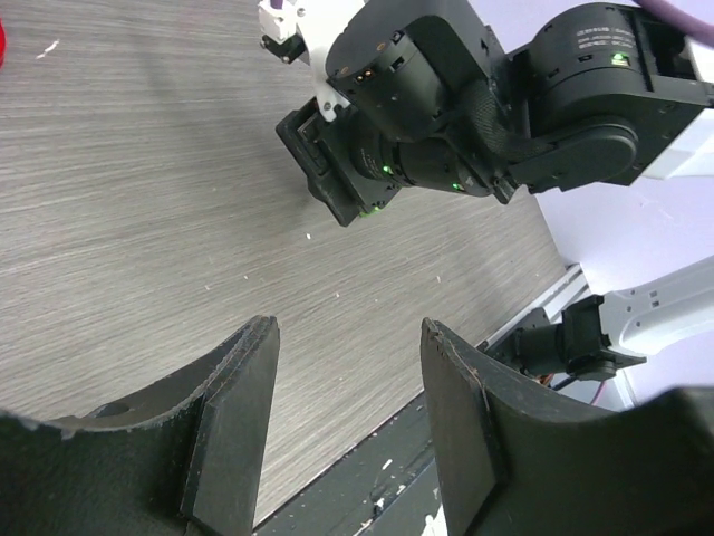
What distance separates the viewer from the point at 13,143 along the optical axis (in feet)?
0.913

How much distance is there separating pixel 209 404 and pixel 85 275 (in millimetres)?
256

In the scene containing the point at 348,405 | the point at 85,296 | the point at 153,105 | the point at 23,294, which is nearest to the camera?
the point at 23,294

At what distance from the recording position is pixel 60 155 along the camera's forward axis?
294mm

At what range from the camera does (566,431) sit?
47 millimetres

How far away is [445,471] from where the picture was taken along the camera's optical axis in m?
0.108

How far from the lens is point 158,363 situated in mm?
300

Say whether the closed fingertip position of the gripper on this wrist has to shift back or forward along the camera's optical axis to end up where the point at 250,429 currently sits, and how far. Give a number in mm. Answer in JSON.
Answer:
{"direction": "back", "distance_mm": 39}

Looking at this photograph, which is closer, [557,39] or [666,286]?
[557,39]

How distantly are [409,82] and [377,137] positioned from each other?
82mm

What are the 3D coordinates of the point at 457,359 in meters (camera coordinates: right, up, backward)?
(0.023, -0.020, -0.100)

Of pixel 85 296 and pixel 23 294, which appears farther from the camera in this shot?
pixel 85 296

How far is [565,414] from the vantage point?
6.0 cm

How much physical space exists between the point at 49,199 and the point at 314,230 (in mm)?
211

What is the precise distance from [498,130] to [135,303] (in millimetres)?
255

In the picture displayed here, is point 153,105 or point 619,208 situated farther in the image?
point 619,208

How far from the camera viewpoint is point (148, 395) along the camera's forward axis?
3.14 inches

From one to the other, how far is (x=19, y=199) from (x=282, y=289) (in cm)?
19.3

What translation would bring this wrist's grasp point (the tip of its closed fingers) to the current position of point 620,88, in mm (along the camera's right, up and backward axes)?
(118, 97, -39)

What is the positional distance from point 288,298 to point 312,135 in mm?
144

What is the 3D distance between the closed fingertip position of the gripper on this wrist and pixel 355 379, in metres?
0.269

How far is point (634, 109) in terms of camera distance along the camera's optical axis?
19.3 centimetres

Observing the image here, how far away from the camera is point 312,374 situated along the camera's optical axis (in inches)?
14.87

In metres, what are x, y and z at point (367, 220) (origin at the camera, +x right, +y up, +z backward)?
(0.010, 0.054, -0.472)

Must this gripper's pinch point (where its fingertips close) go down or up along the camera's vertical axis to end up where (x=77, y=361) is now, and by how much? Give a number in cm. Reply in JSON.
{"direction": "down", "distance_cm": 3.8}

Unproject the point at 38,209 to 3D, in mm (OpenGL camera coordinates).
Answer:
(-204, 39, -277)

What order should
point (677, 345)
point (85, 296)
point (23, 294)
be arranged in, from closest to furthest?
point (23, 294) < point (85, 296) < point (677, 345)
